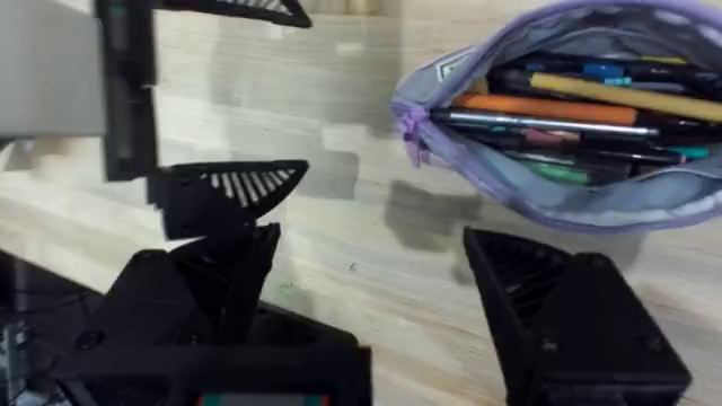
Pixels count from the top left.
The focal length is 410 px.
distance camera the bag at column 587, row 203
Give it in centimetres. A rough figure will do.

23 cm.

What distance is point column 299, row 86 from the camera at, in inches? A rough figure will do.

15 in.

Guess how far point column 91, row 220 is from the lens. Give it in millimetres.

535 mm.

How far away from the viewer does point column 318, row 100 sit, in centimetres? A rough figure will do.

38 cm.

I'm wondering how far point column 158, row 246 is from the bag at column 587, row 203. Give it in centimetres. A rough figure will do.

46 cm.

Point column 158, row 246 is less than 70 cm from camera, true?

Yes.

